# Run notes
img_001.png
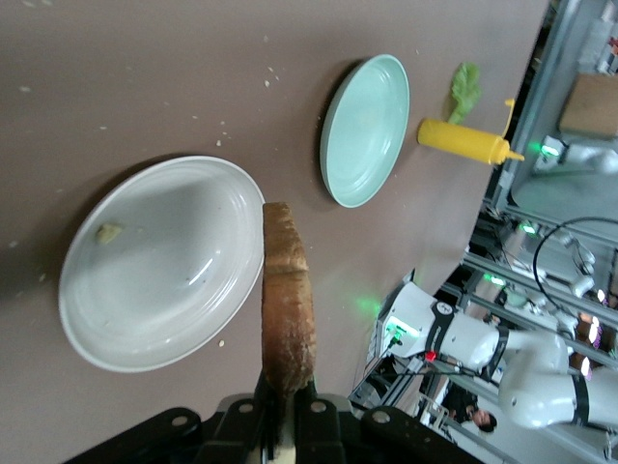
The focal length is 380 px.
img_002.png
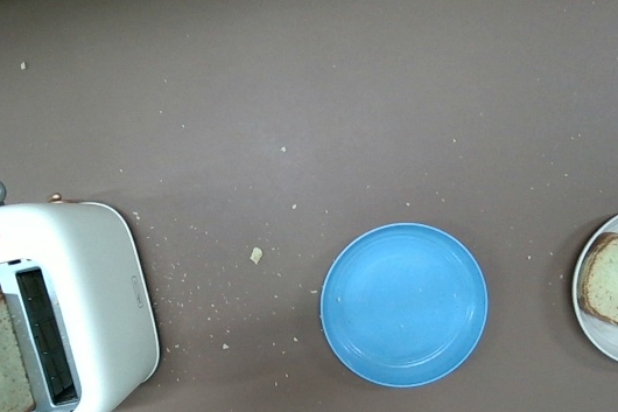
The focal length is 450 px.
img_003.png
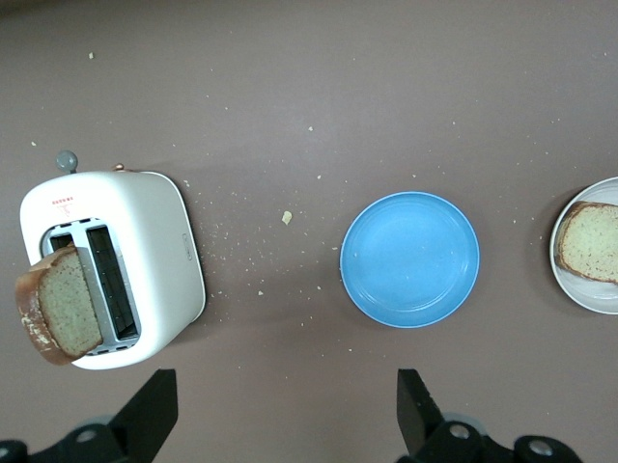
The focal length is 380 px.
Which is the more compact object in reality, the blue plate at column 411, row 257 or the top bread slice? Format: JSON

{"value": "top bread slice"}

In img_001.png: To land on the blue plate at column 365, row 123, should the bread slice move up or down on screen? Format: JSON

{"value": "up"}

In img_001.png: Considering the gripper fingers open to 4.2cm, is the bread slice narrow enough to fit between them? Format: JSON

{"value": true}

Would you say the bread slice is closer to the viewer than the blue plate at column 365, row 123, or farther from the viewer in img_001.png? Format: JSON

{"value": "closer"}

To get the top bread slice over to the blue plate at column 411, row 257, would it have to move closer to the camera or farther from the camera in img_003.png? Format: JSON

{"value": "farther"}

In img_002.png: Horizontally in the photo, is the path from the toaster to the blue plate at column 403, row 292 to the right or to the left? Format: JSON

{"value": "right"}

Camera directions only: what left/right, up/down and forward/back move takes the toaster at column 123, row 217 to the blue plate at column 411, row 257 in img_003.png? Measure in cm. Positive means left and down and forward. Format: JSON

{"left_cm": -34.7, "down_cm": 5.2, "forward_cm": 15.2}

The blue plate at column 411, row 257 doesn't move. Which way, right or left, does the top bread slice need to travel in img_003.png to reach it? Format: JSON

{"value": "right"}

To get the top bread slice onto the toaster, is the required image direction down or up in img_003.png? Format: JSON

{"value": "up"}

